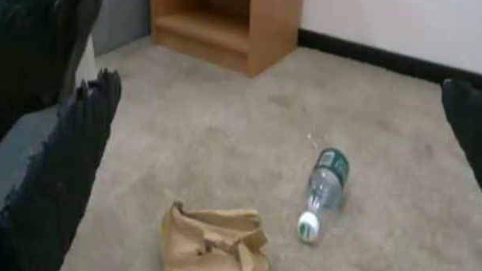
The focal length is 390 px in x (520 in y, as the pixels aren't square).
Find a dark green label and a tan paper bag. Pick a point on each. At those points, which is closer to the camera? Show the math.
Dark green label: at (332, 160), depth ≈ 68.0 cm
Tan paper bag: at (213, 247), depth ≈ 53.7 cm
Compare the depths: 53.7 < 68.0
Closer to the camera: tan paper bag
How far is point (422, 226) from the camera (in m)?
0.662
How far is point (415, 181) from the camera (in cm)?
76.5
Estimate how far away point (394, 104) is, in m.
1.031
